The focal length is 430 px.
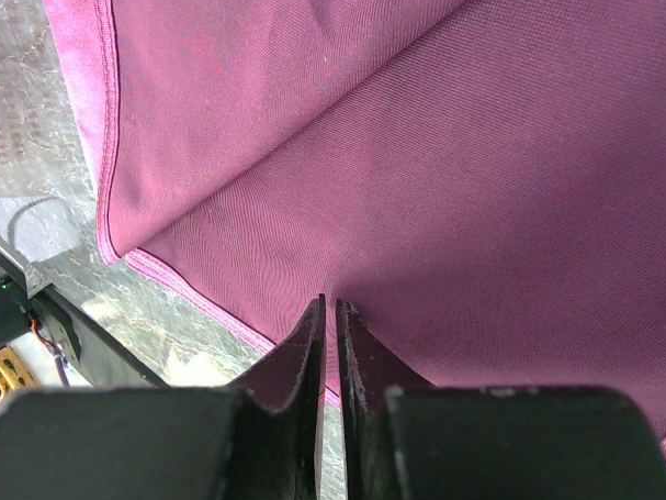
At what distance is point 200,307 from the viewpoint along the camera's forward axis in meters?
0.217

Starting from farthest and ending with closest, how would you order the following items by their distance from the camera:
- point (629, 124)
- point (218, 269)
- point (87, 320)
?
1. point (87, 320)
2. point (218, 269)
3. point (629, 124)

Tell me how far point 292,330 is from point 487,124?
69 millimetres

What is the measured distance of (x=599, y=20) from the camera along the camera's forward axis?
75 mm

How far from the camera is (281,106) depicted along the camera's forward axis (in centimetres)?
12.7

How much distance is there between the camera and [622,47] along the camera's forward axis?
7.5cm

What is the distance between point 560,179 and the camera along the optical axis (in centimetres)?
9.1

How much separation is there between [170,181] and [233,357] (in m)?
0.100

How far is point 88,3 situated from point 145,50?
3.3cm

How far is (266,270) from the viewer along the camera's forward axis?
17.0 centimetres

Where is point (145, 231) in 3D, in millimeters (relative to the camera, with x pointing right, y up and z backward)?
(-89, 9, -204)

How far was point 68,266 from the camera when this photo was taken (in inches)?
13.29

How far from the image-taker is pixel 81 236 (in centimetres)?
28.8

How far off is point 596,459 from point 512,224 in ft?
0.257

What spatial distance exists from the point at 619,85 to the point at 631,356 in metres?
0.061

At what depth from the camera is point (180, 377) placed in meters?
0.294

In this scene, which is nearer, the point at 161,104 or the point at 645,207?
the point at 645,207

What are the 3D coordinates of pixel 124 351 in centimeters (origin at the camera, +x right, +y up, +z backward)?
(-17.4, -8.4, -35.7)

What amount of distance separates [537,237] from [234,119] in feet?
0.327

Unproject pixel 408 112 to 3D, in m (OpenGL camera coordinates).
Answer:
(0.019, 0.034, -0.106)

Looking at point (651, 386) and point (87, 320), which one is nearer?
point (651, 386)

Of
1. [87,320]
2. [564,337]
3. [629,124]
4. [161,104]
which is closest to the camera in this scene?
[629,124]
